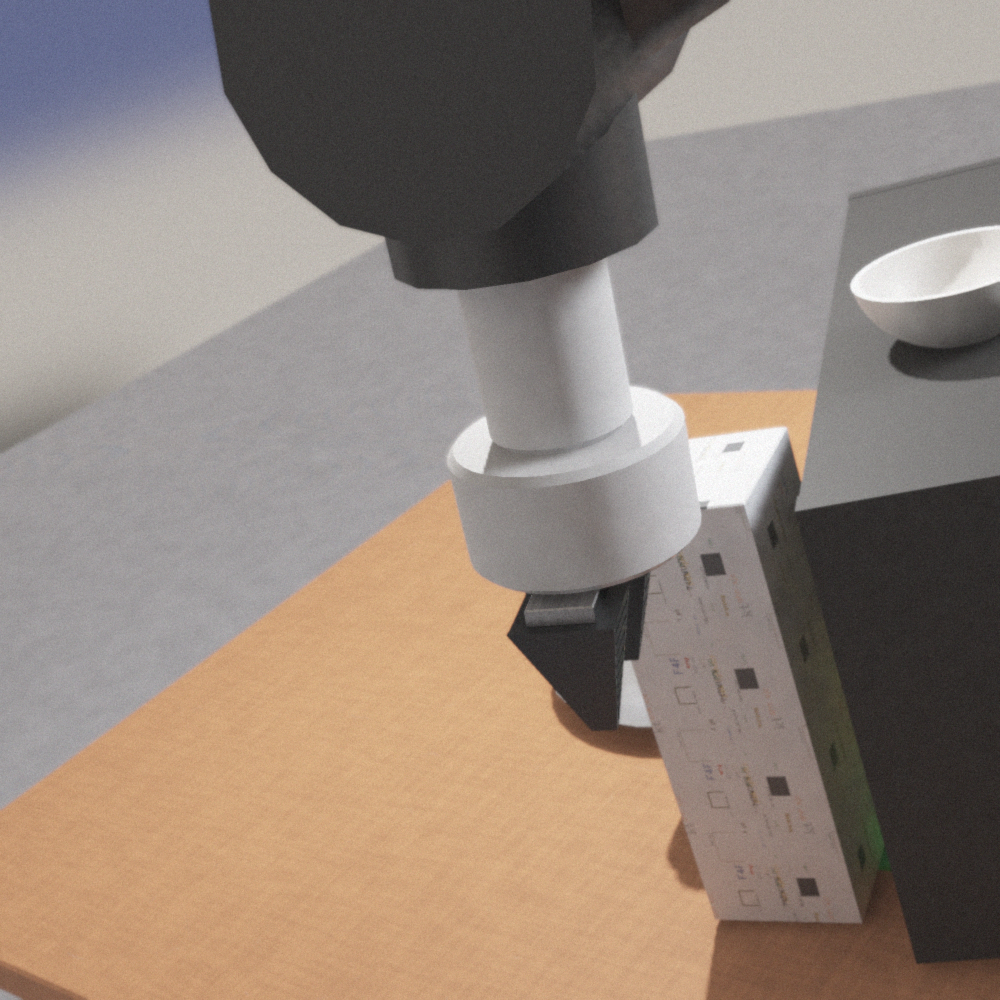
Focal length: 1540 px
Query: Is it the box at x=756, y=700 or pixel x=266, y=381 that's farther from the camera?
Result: pixel x=266, y=381
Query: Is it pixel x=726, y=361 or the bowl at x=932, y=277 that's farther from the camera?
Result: pixel x=726, y=361
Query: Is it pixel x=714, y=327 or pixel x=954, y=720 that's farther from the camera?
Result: pixel x=714, y=327
